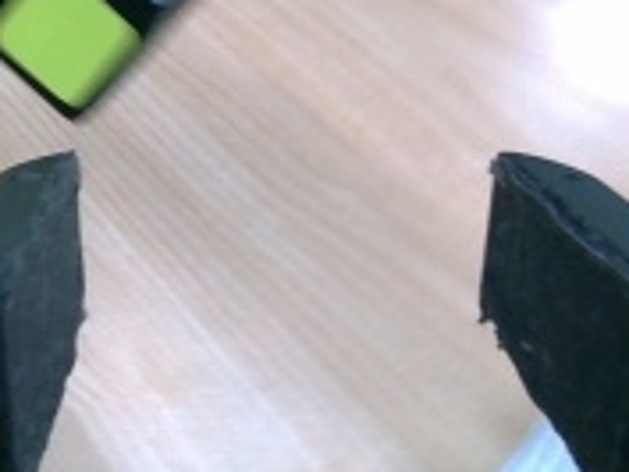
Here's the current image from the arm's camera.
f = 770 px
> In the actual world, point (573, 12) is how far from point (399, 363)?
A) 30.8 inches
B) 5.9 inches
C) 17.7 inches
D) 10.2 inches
D)
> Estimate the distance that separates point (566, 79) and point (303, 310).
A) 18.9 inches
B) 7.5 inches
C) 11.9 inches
B)
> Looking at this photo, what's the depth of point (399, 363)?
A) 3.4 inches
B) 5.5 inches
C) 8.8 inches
C)
